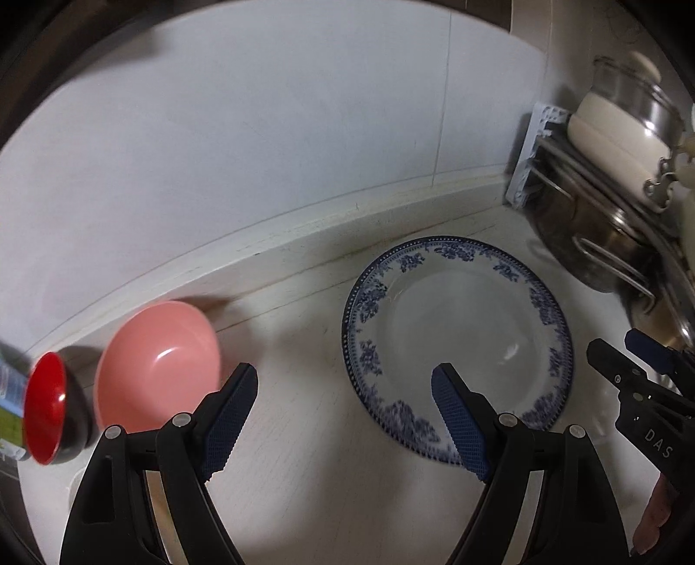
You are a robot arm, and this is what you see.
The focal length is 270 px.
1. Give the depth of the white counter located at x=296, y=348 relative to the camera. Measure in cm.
20.1 cm
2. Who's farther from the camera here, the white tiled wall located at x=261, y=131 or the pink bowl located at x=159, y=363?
The pink bowl
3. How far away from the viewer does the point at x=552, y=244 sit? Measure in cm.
24.3 cm
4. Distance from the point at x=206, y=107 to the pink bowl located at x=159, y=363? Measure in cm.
19.2 cm
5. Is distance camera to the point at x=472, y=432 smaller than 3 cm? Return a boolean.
False
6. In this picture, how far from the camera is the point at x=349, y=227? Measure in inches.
9.0 in
